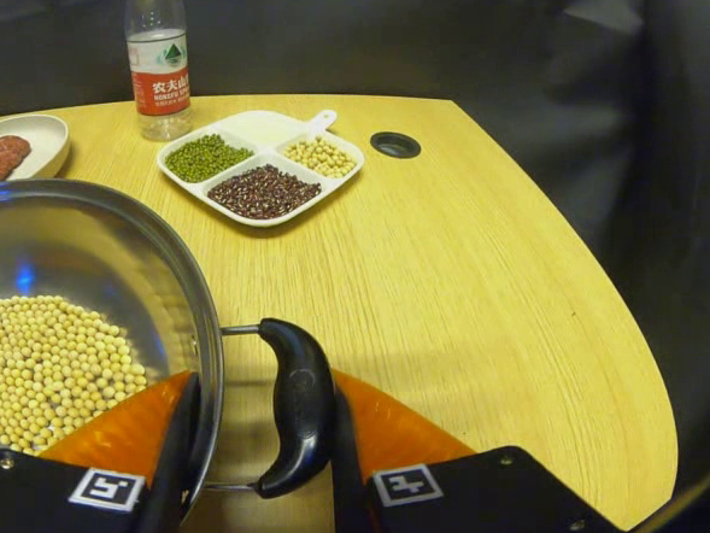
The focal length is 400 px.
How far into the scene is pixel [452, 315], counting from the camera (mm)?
Somewhere near 252mm.
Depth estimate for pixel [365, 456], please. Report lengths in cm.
Maybe 9.4cm.
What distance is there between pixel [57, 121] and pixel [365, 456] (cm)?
My estimate is 46.9cm.
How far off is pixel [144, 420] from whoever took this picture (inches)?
3.9in, roughly.
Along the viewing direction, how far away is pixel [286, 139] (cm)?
Depth: 34.8cm.
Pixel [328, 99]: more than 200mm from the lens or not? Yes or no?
yes
